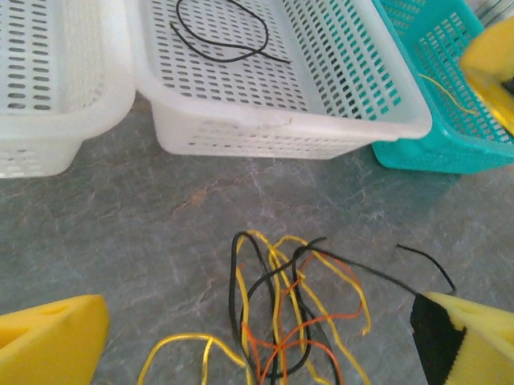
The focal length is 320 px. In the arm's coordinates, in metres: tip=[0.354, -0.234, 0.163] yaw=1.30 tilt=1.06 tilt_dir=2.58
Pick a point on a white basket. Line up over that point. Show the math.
White basket: at (347, 94)
Spot straight below the gripper: (160, 348)
Error right in the picture ≈ 0.157 m
Error up in the picture ≈ 0.257 m
Picture right, in the arm's axes = (cos(yaw), sin(yaw)) = (cos(1.30), sin(1.30)) = (0.267, 0.964)
Picture up, in the arm's axes = (-sin(yaw), cos(yaw)) = (-0.964, 0.267)
Move = error right · picture right + error up · picture up = 0.157 · (0.267, 0.964) + 0.257 · (-0.964, 0.267) = (-0.206, 0.220) m
Target = tip + move = (0.354, -0.234) + (-0.206, 0.220) = (0.148, -0.014) m
Length of the move = √((-0.206)² + 0.220²) = 0.301 m
Already lined up (within 0.02 m)? 0.301 ≥ 0.02, so no
